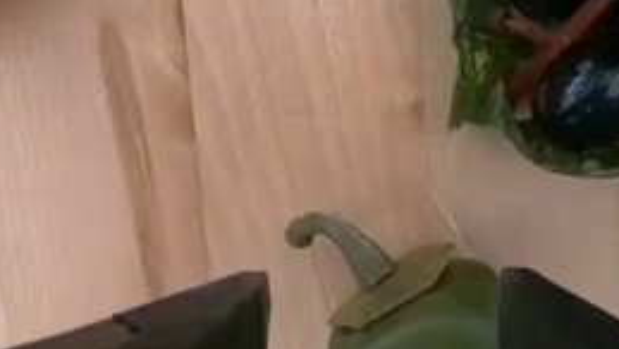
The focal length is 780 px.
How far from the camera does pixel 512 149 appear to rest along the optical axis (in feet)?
0.501

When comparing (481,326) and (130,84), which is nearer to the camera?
(481,326)

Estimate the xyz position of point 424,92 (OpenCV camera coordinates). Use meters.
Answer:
(0.023, -0.016, 0.153)

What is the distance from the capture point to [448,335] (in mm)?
131

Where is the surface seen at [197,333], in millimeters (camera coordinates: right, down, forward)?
(-12, 17, 81)

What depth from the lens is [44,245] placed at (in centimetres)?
16.7

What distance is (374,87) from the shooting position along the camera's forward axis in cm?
15.4

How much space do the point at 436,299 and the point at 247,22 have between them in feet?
0.216

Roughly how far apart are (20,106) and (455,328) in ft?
0.329

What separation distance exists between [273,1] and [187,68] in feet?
0.073

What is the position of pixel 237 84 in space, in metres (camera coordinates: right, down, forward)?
(-0.015, -0.018, 0.157)

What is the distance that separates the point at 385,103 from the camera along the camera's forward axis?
154 millimetres

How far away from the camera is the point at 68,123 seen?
162 mm

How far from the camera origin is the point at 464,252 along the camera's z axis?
15.7 centimetres

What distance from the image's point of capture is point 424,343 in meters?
0.131

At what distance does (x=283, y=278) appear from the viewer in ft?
0.531

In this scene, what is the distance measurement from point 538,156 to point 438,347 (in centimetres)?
3.6

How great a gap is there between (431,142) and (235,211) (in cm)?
4.3

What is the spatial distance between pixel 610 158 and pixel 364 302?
1.97 inches

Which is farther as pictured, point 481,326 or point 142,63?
point 142,63
